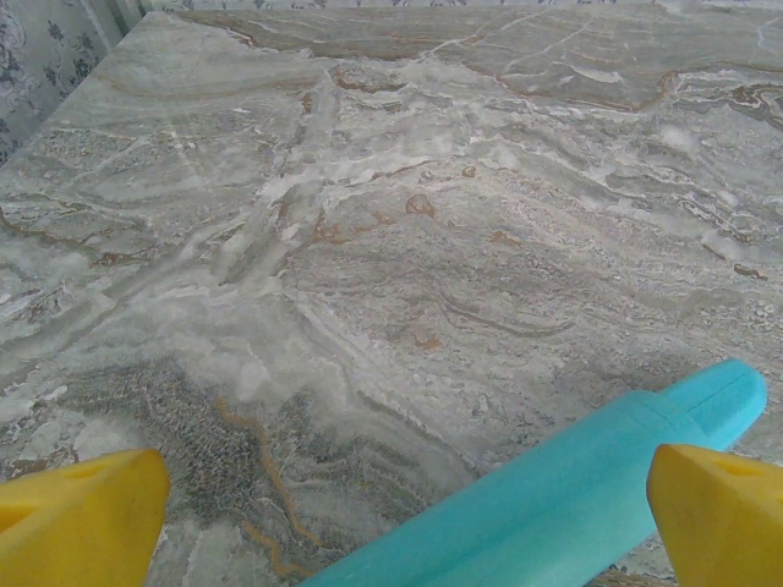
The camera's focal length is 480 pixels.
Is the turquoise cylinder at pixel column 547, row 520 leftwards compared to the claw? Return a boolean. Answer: False
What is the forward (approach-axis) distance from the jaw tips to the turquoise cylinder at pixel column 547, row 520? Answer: Approx. 0.01 meters.
